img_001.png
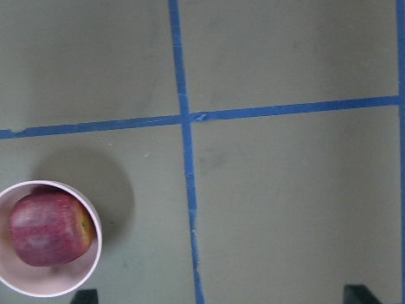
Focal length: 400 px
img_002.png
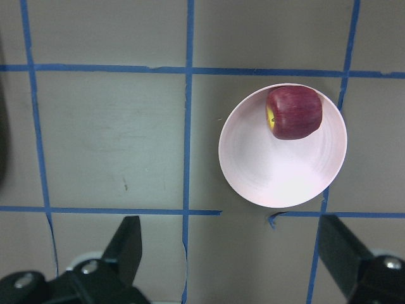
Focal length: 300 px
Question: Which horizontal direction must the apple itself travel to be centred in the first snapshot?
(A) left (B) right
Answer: (B)

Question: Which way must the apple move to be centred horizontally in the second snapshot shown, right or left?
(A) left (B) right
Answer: (A)

